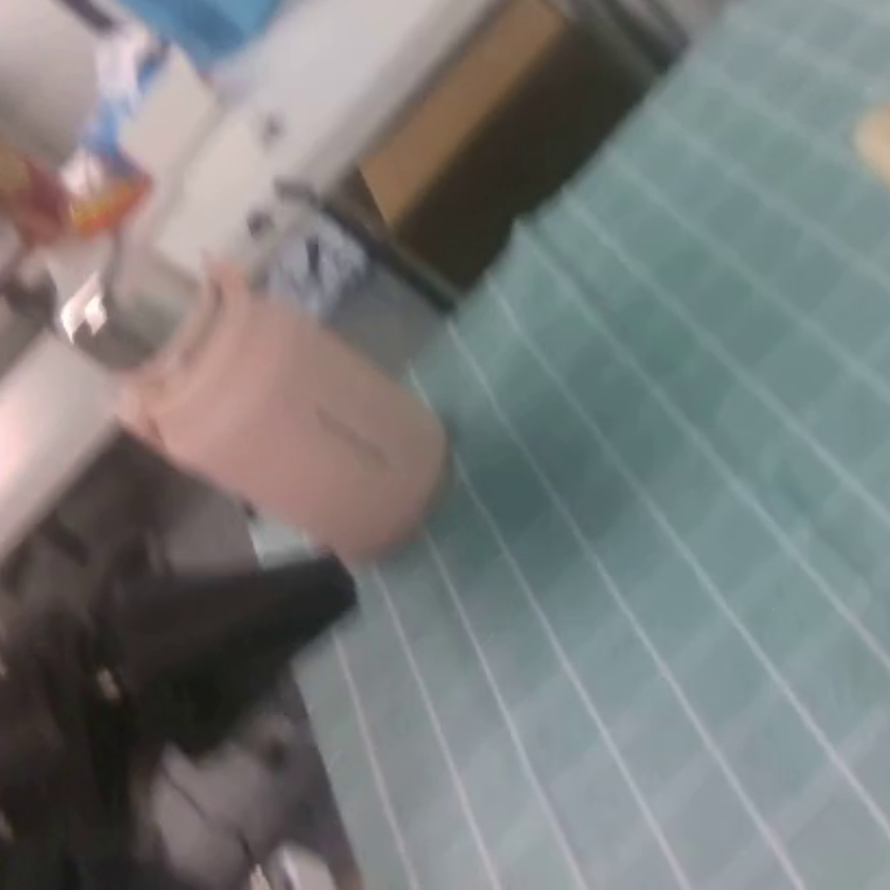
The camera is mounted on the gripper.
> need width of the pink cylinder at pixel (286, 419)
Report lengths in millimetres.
I'd estimate 110mm.
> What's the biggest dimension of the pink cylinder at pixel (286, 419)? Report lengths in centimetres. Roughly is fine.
close to 18cm
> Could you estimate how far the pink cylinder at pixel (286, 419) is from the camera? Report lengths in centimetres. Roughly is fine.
75cm or so.
